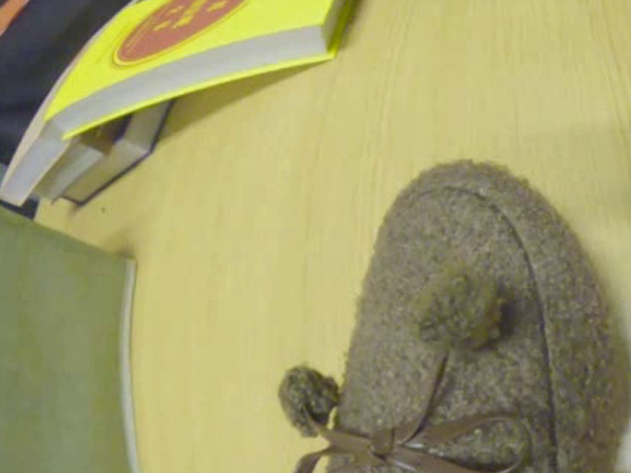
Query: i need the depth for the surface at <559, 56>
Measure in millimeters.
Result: about 224 mm
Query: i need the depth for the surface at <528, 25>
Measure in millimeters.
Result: about 253 mm
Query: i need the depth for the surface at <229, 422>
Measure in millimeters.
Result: about 244 mm
